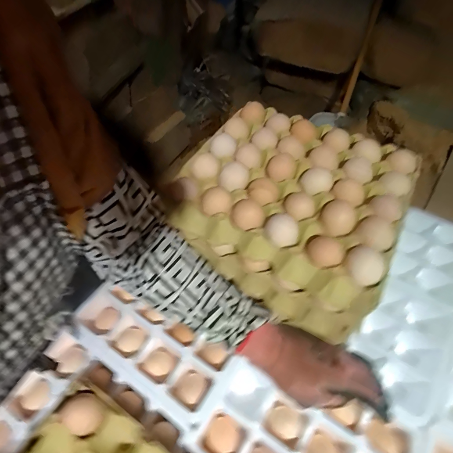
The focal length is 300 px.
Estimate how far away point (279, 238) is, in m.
0.39
